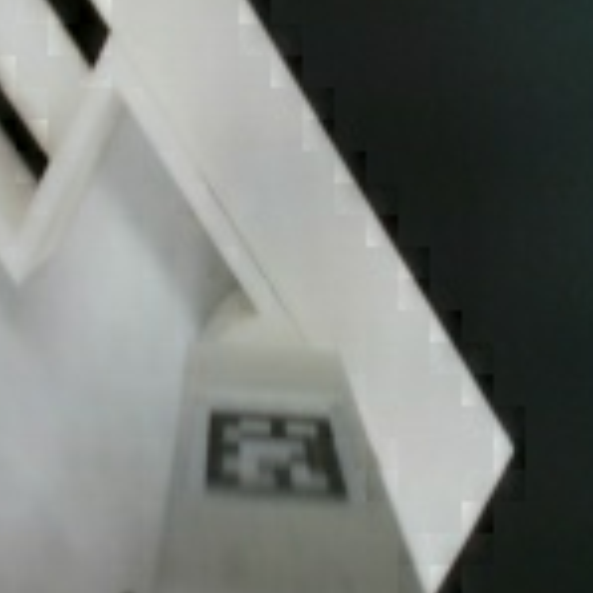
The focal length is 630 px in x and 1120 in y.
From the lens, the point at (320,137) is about 0.13 m away.
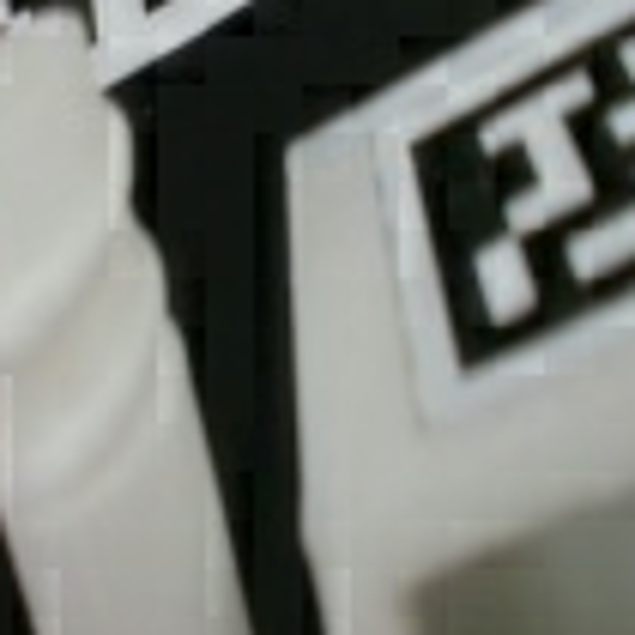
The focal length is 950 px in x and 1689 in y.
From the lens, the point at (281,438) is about 0.19 m away.
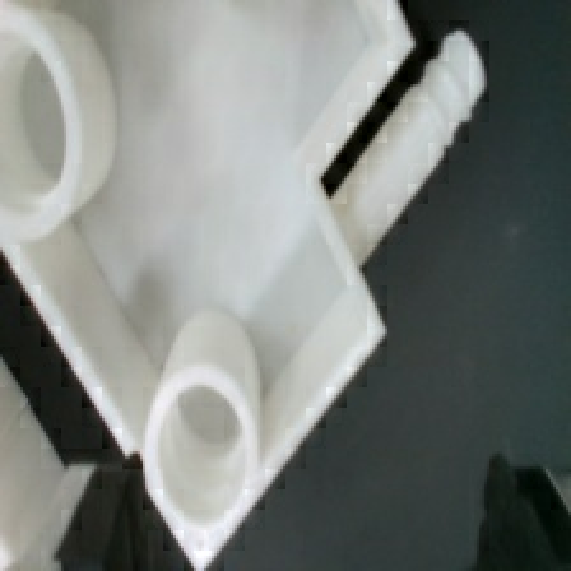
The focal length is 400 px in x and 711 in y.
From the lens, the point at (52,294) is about 0.11 m away.
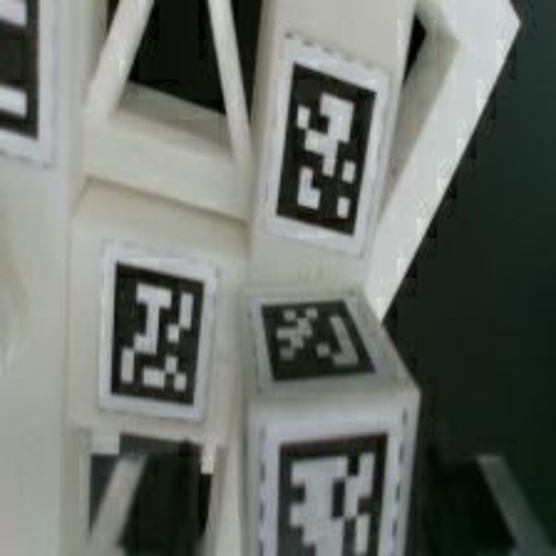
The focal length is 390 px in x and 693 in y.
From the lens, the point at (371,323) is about 0.08 m away.
